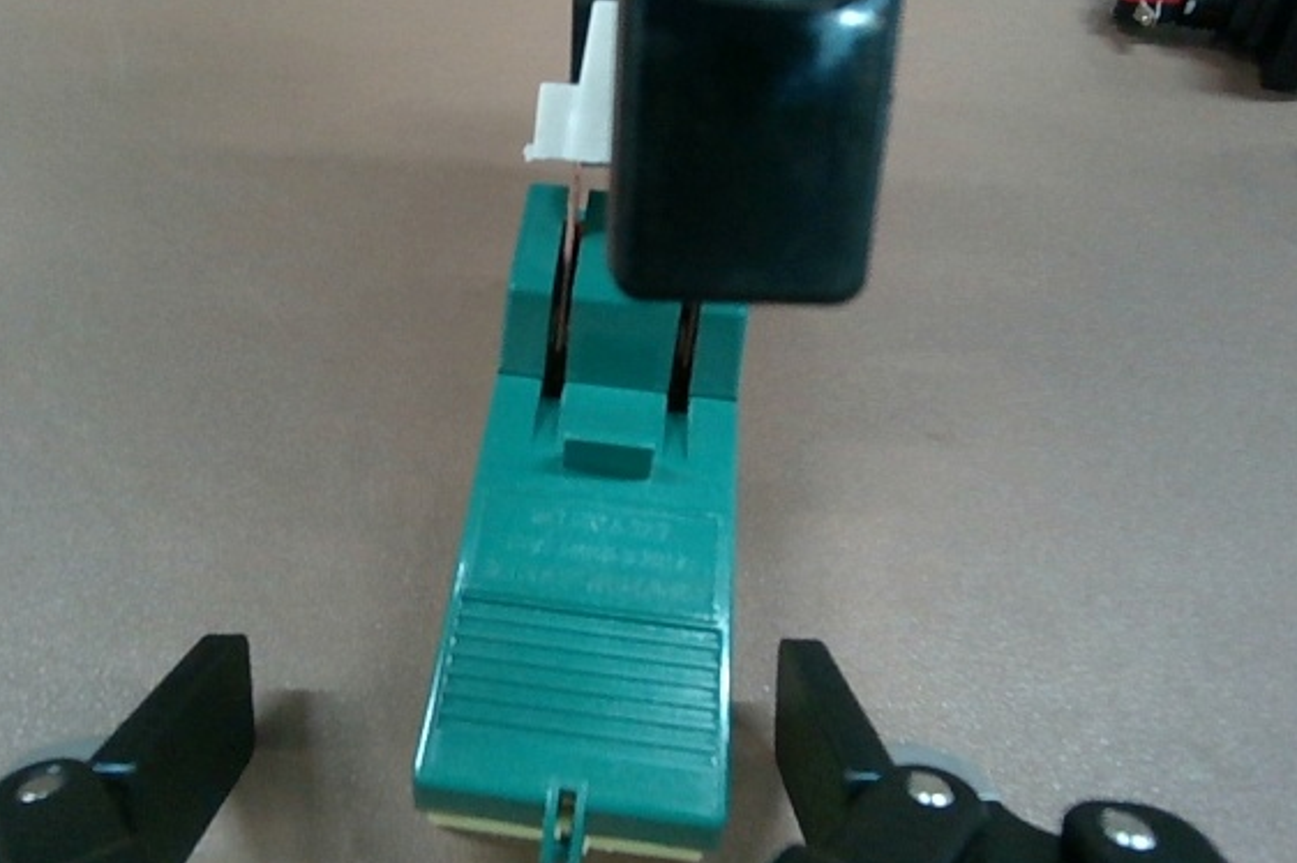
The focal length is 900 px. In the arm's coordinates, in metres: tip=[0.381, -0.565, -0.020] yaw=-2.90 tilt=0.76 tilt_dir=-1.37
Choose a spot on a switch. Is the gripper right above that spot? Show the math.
Switch: pixel (601, 524)
Spot straight below the gripper: (514, 689)
Gap right in the image ≈ 0.014 m
Gap up in the image ≈ 0.012 m
Image right, in the arm's axes = (cos(yaw), sin(yaw)) = (cos(-2.90), sin(-2.90)) = (-0.971, -0.239)
Image up, in the arm's axes = (-sin(yaw), cos(yaw)) = (0.239, -0.971)
Move = gap right × image right + gap up × image up = 0.014 × (-0.971, -0.239) + 0.012 × (0.239, -0.971) = (-0.011, -0.015) m
Goal = tip + move = (0.381, -0.565) + (-0.011, -0.015) = (0.370, -0.580) m
Distance to move = √((-0.011)² + (-0.015)²) = 0.019 m
Lined up (within 0.02 m)? 0.019 < 0.02, so yes
